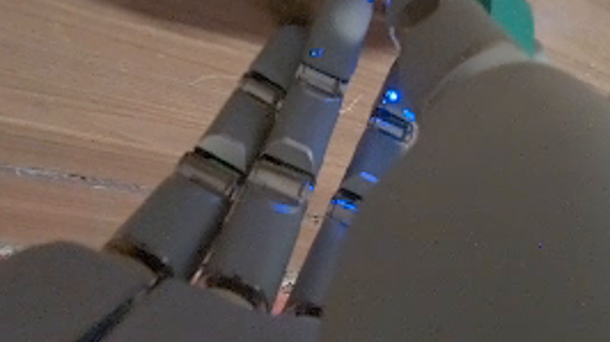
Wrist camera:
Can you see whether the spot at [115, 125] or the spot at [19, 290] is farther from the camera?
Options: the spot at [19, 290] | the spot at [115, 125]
the spot at [115, 125]
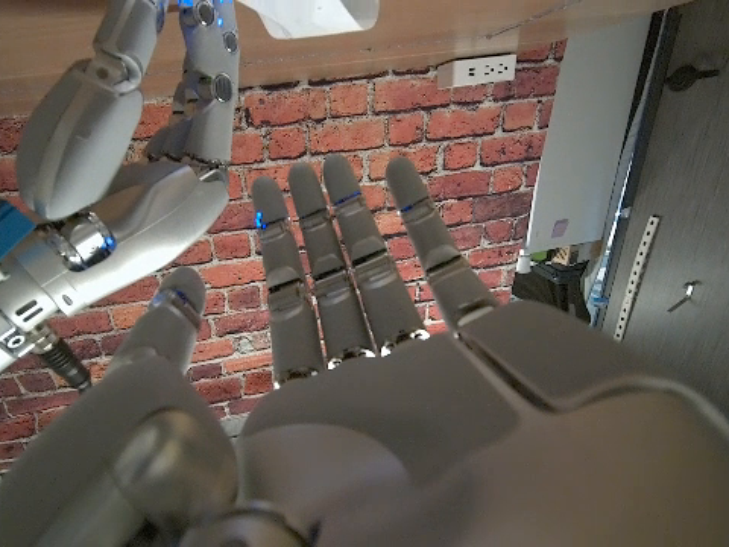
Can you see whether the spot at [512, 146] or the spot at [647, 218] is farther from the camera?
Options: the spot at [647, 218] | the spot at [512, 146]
the spot at [647, 218]
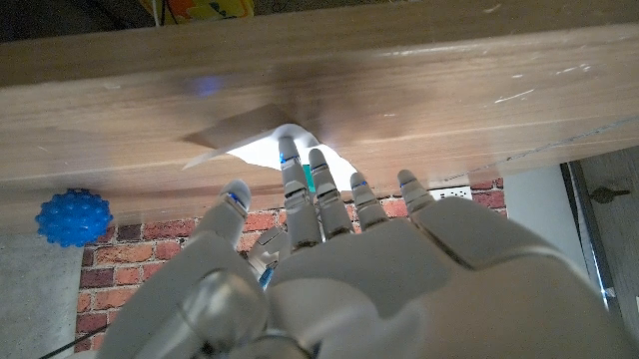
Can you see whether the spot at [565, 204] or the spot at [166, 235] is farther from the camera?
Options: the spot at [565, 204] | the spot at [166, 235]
the spot at [565, 204]
